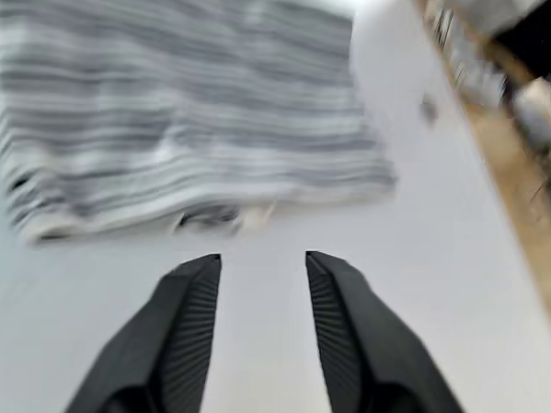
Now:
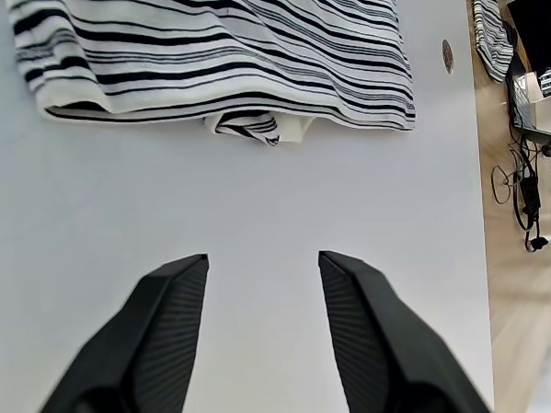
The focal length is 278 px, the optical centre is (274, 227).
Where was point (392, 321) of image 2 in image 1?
on the gripper
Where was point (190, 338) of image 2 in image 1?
on the gripper
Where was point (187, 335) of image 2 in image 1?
on the gripper
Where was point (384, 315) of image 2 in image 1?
on the gripper
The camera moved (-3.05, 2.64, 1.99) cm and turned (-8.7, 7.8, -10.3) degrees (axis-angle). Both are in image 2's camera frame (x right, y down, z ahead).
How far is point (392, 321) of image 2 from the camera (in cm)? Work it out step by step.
Match in image 1: it moves with the camera, so can't triangulate
Estimated depth ≈ 6.1 cm
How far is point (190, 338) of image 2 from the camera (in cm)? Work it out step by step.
Match in image 1: it moves with the camera, so can't triangulate
Estimated depth ≈ 8.4 cm
